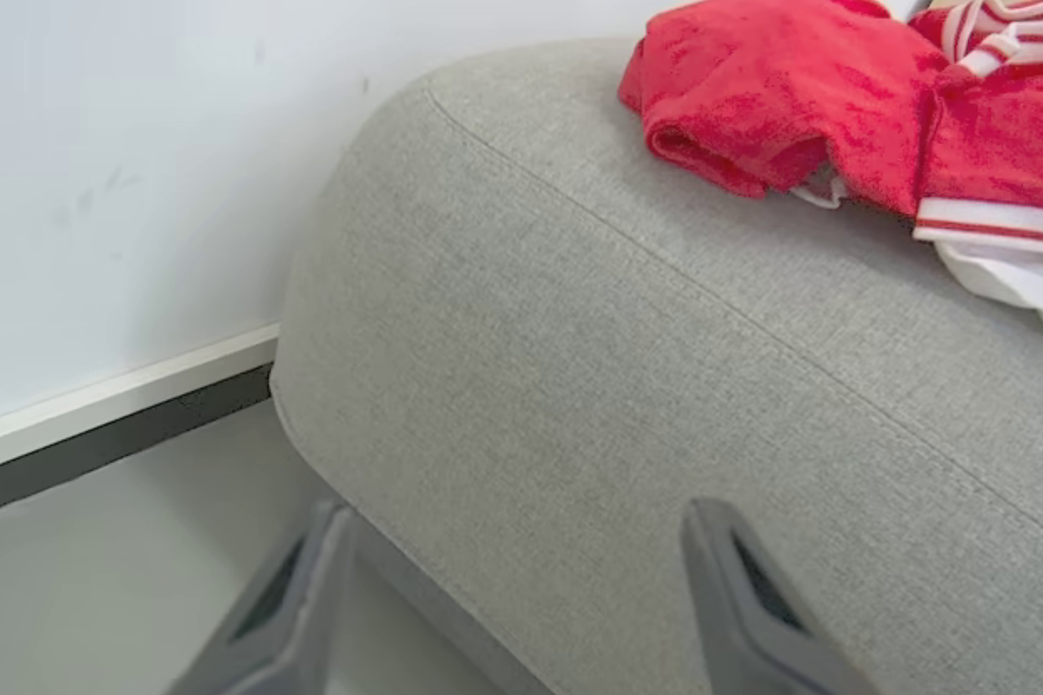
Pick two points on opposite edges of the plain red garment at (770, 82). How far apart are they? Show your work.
True size ≈ 12.9 cm
Edges: (634, 52), (921, 117)
Size in pixels = √((921 − 634)² + (117 − 52)²) = 294 px
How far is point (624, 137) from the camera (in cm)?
38.0
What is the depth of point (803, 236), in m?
0.354
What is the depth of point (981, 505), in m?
0.301
